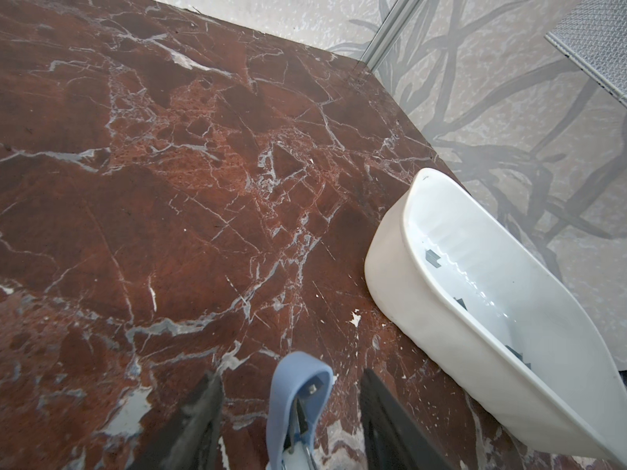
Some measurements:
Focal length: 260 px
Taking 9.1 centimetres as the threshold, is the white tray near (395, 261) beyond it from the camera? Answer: Yes
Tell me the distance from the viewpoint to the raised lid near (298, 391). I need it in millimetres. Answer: 107
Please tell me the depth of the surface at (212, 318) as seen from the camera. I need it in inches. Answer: 6.2
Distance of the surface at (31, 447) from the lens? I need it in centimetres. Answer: 9.6
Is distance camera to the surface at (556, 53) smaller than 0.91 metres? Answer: Yes
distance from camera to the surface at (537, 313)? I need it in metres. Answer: 0.311
